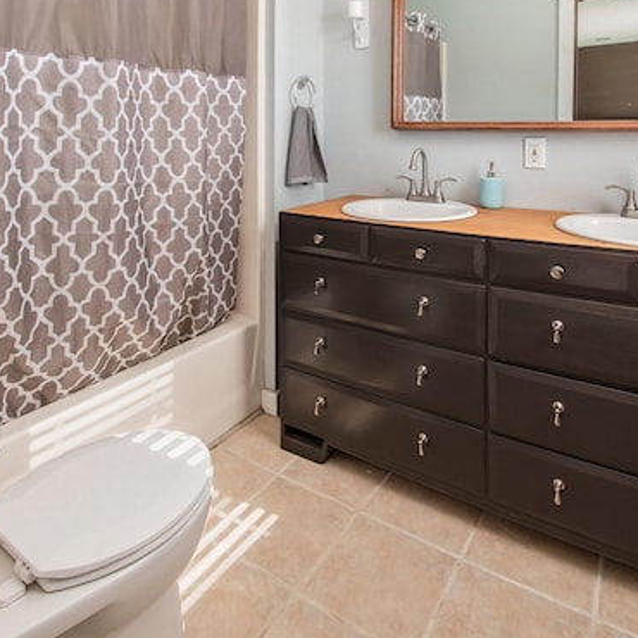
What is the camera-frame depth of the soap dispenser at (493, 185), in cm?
204.7
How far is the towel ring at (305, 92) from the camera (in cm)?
238.1
